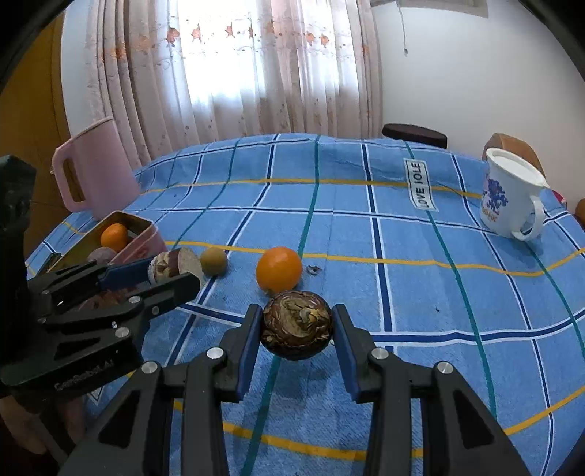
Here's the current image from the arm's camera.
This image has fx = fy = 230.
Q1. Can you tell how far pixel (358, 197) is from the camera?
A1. 284 mm

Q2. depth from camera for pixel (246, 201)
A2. 310 mm

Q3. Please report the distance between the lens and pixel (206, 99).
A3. 920 mm

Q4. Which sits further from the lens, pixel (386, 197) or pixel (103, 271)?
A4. pixel (386, 197)

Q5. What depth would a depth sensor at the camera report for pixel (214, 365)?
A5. 69 mm

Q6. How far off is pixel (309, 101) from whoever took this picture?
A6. 1335 mm

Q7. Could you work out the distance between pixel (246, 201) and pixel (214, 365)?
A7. 269 mm

